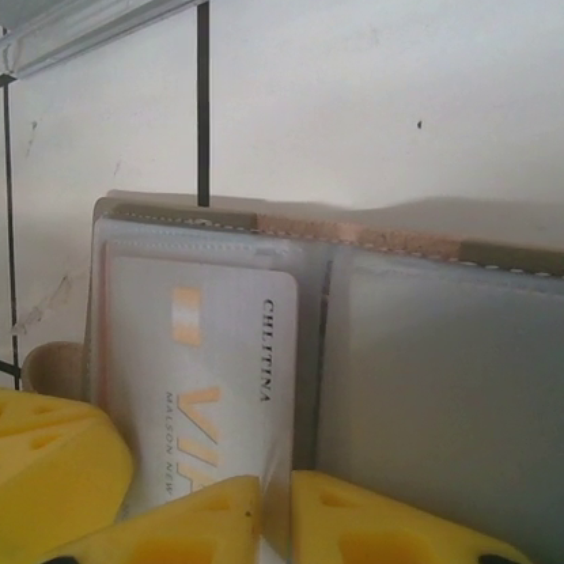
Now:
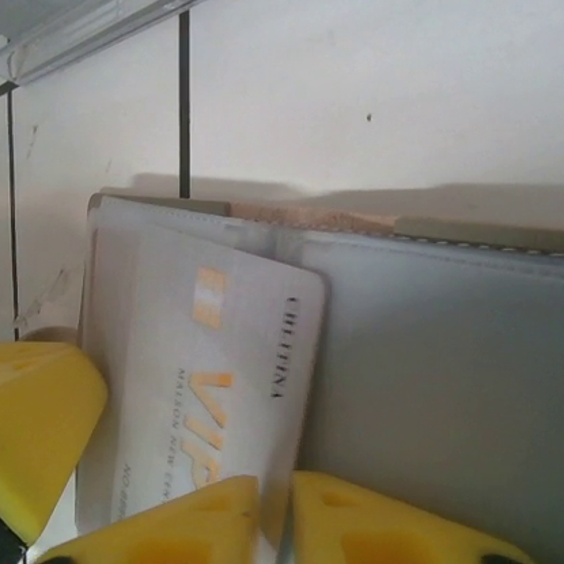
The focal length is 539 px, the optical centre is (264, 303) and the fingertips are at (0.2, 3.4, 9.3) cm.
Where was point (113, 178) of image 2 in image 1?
[122, 181]
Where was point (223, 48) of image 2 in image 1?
[248, 43]
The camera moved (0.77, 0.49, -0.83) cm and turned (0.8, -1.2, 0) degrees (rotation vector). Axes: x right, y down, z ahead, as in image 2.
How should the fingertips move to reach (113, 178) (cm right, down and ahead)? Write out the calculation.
In image 1: (122, 181)
Lens distortion: small
With the camera's turn undone = (122, 181) rotated by (-0.8, 1.2, 0) degrees = (134, 190)
Shift in x = 134 − 113 = 21 px
Pixels from centre = 134 − 264 = -130 px
Depth = (focal length × move right − pixels from centre × move ahead) / shift = (539 × 0.77 − (-130) × (-0.83)) / 21 = (415.03 − 107.9) / 21 = 307.13 / 21 = 14.6 cm
Right of the camera = (x − centre x) × depth / focal length = (113 − 264) × 14.6 / 539 = -4.1 cm
Down from the camera = (y − centre y) × depth / focal length = (178 − 303) × 14.6 / 539 = -3.4 cm
From the fingertips = (right, down, depth) − fingertips = (-4.1, -3.4, 14.6) − (0.2, 3.4, 9.3) = (-4.3, -6.8, 5.3) cm
Is that point where the fingertips would close? no
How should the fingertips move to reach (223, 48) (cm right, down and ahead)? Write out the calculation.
In image 1: (248, 43)
Lens distortion: small
With the camera's turn undone = (248, 43) rotated by (-0.8, 1.2, 0) degrees = (259, 52)
Shift in x = 259 − 223 = 36 px
Pixels from centre = 259 − 264 = -5 px
Depth = (focal length × move right − pixels from centre × move ahead) / shift = (539 × 0.77 − (-5) × (-0.83)) / 36 = (415.03 − 4.15) / 36 = 410.88 / 36 = 11.4 cm
Right of the camera = (x − centre x) × depth / focal length = (223 − 264) × 11.4 / 539 = -0.9 cm
Down from the camera = (y − centre y) × depth / focal length = (48 − 303) × 11.4 / 539 = -5.4 cm
From the fingertips = (right, down, depth) − fingertips = (-0.9, -5.4, 11.4) − (0.2, 3.4, 9.3) = (-1.1, -8.8, 2.1) cm
Is that point where the fingertips would close? no
